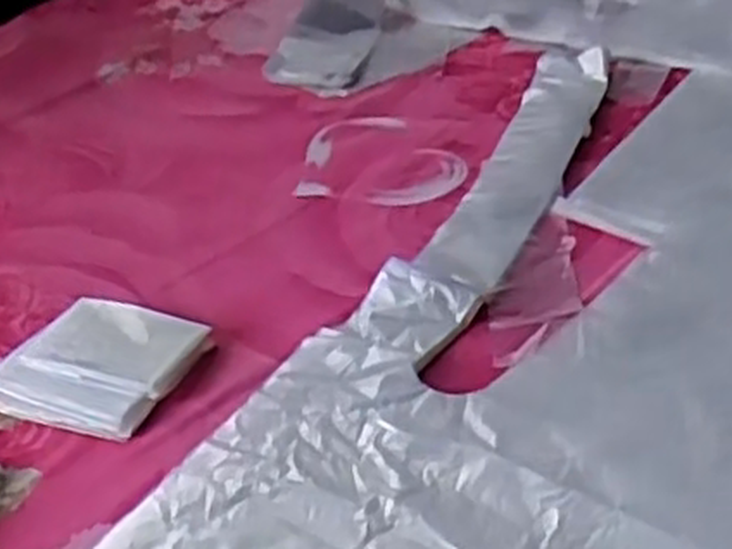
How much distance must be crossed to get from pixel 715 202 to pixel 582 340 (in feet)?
0.442

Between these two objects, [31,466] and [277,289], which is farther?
[277,289]

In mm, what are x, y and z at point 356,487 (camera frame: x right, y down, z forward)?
(-4, 96, 451)

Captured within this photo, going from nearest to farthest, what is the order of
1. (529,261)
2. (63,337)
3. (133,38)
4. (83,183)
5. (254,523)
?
(254,523)
(63,337)
(529,261)
(83,183)
(133,38)

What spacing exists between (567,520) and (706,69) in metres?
0.448

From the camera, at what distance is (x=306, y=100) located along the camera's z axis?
765mm

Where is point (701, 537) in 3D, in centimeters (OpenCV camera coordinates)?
(13.9, 10.9, 42.0)

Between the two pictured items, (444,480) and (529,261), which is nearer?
(444,480)

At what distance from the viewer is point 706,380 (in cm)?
49.6

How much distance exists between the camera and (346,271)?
59.1 cm

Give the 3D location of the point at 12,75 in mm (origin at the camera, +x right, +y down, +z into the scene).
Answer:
(-283, -160, 800)

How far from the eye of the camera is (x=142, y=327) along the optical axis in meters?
0.537

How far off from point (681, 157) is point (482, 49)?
0.245 m

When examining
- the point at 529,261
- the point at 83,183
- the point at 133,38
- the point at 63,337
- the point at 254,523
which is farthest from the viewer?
the point at 133,38

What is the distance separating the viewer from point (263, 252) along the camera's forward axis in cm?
61.1

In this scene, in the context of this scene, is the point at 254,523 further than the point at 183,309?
No

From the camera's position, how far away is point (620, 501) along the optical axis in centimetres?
43.9

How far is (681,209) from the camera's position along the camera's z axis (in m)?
0.601

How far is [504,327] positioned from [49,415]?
0.238 meters

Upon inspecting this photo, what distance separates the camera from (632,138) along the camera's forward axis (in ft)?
2.240

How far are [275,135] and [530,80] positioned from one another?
0.205 meters

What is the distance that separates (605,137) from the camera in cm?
70.2

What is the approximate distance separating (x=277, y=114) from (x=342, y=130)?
2.39 inches
